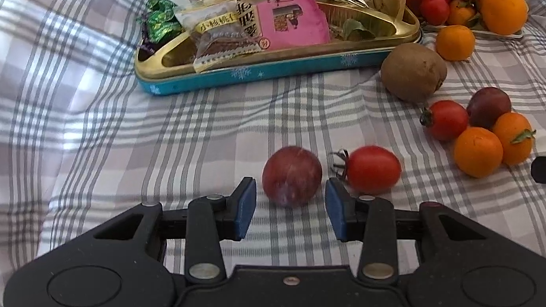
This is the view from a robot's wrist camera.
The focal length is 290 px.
Which is farther out, the checked cloth or the dark plum? Reply in plain English.

The checked cloth is further away.

Ignore everything else; how wide is the dark plum? Reply in plain English.

Looks like 3.9 centimetres.

The checked cloth @ (92, 115) to the small red tomato @ (373, 169), how far? Reply in plain English.

It comes to 26.9 centimetres.

Camera distance of the small red tomato? Reply in plain English.

Roughly 18.0 centimetres.

